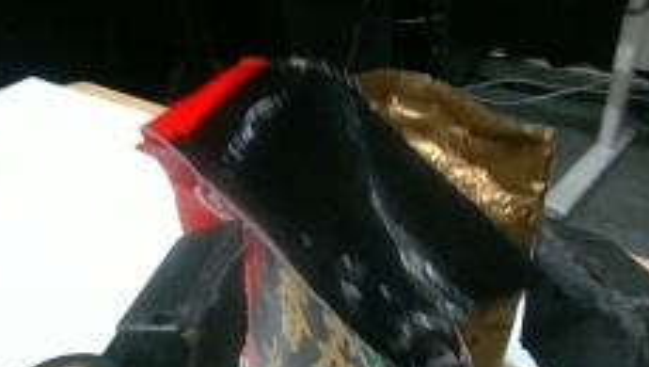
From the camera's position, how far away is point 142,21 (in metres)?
1.680

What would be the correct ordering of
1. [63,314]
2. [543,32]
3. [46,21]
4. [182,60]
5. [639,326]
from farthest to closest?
[543,32] → [182,60] → [46,21] → [63,314] → [639,326]

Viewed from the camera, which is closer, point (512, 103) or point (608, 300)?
point (608, 300)

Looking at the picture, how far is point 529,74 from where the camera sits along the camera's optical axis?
2.167m

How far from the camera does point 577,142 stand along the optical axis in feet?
5.825

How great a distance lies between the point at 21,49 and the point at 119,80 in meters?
0.276

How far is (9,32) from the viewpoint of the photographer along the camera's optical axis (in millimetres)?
1421

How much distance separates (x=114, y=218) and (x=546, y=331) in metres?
0.432

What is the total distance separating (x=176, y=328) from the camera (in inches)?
2.72

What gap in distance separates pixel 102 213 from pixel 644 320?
0.465 m

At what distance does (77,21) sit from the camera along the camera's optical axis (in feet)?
5.064

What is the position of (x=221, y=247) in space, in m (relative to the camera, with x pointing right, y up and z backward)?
(-0.015, -0.010, -0.091)

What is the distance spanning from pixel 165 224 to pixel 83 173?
0.123 meters

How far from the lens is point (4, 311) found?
1.289 feet

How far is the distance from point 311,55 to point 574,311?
1676 mm

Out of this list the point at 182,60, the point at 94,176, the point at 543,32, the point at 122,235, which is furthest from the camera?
the point at 543,32

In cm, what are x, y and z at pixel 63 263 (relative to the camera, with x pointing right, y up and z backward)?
(-18.5, -5.7, -43.1)

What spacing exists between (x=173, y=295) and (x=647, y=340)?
0.057 meters

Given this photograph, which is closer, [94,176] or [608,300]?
[608,300]

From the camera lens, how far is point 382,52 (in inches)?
67.22

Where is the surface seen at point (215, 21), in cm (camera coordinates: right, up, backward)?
(-29.7, 44.0, -172.5)

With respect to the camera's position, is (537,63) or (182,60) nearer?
(182,60)

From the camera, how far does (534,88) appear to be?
2081 millimetres
